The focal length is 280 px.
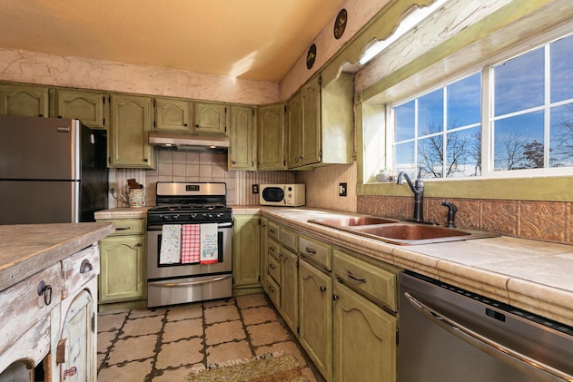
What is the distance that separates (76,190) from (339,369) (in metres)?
2.31

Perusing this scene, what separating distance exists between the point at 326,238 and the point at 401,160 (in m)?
1.07

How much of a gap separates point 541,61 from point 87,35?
3.23 metres

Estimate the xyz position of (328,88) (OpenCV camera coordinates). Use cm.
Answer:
(33, -82, 222)

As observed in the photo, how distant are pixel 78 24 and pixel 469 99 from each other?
116 inches

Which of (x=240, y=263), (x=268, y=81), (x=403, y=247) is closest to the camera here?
(x=403, y=247)

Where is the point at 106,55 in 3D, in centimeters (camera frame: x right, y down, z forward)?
(-183, -137, 282)

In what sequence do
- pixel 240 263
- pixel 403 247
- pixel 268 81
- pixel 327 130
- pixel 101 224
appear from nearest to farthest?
pixel 403 247, pixel 101 224, pixel 327 130, pixel 240 263, pixel 268 81

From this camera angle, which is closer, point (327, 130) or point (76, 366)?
point (76, 366)

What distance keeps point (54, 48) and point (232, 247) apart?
8.50ft

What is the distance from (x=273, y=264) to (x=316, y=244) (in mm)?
960

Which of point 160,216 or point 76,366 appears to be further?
point 160,216

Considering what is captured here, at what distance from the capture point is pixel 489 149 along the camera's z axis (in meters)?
1.41

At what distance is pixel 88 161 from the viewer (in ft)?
7.91

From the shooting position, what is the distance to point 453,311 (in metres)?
0.73

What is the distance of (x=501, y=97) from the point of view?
4.50ft

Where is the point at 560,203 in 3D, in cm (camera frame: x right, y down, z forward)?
(98, 5, 99)

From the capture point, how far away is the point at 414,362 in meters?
0.86

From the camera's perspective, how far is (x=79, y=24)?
90.2 inches

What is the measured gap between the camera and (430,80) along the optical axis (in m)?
1.71

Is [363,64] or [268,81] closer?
[363,64]

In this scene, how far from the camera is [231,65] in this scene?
10.00 feet

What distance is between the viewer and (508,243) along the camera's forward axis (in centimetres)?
100
